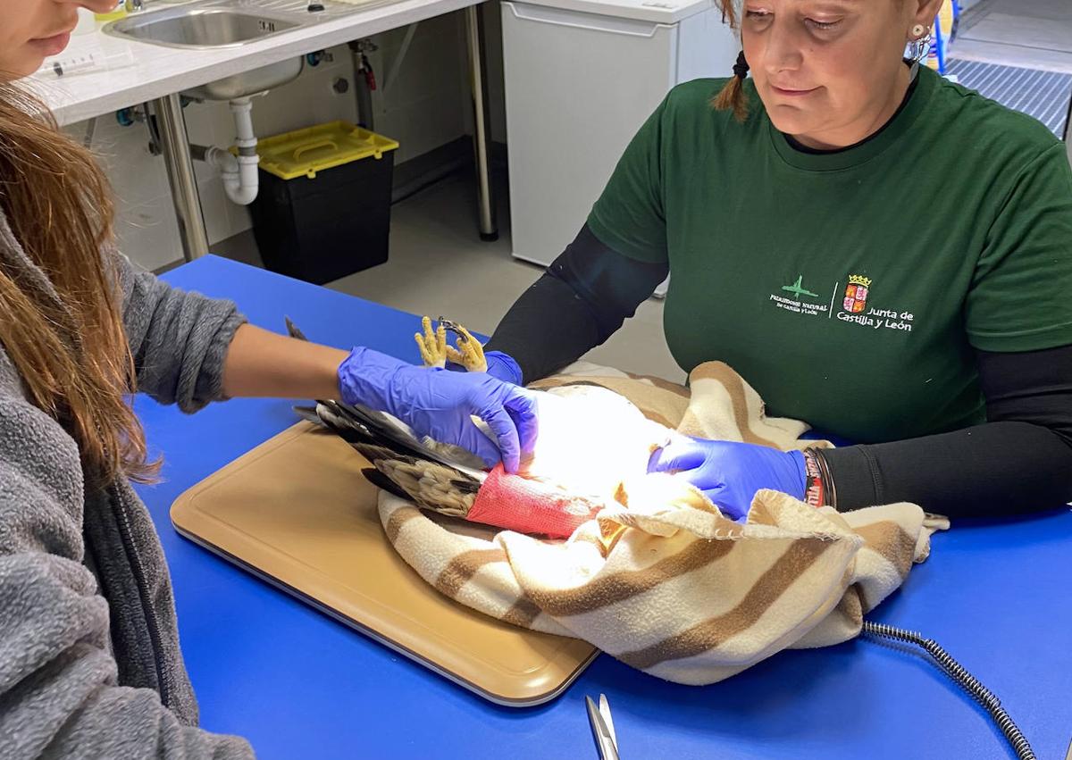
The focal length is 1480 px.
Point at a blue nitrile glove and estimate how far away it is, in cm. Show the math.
Pixel: (444, 403)
Endpoints: (339, 367), (534, 435)
Size in pixels = √((534 − 339)² + (435 − 367)²) = 207 px
Actual size ≈ 23.1 cm
Depth = focal length × actual size / size in pixels = 1480 × 23.1 / 207 = 165.2 cm
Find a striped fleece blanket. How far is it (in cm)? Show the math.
Pixel: (680, 551)
Endpoints: (401, 555), (928, 547)
Size in pixels = √((928 − 401)² + (555 − 547)²) = 527 px
Actual size ≈ 50.1 cm
Depth = focal length × actual size / size in pixels = 1480 × 50.1 / 527 = 140.7 cm
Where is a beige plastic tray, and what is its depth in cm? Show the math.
Pixel: (358, 567)
Endpoints: (213, 474), (557, 692)
Size in pixels = √((557 − 213)² + (692 − 474)²) = 407 px
Actual size ≈ 42.4 cm
Depth = focal length × actual size / size in pixels = 1480 × 42.4 / 407 = 154.2 cm
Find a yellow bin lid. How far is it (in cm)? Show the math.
Pixel: (320, 149)
Endpoints: (261, 158), (396, 142)
Size in pixels = √((396 − 261)² + (158 − 142)²) = 136 px
Actual size ≈ 36.0 cm
Depth = focal length × actual size / size in pixels = 1480 × 36.0 / 136 = 391.8 cm
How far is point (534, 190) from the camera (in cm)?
383.0
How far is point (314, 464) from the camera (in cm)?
169.5
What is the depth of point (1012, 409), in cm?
161.6
